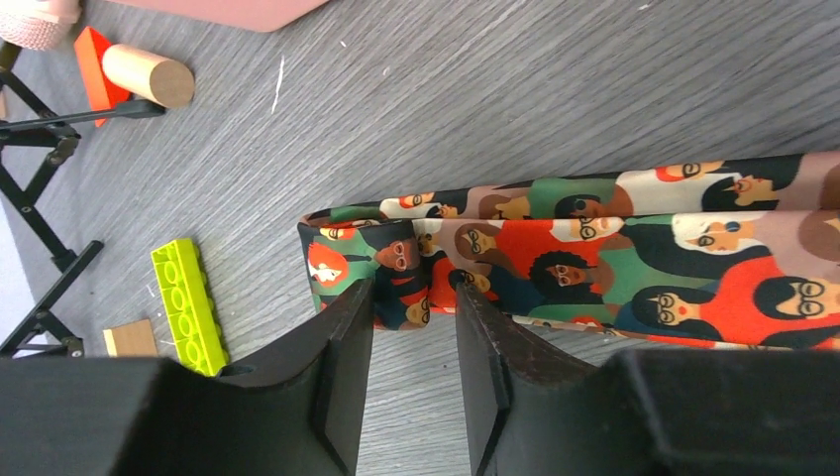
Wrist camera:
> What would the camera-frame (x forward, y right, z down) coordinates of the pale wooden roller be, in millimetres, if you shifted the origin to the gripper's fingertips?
66, -138, -103
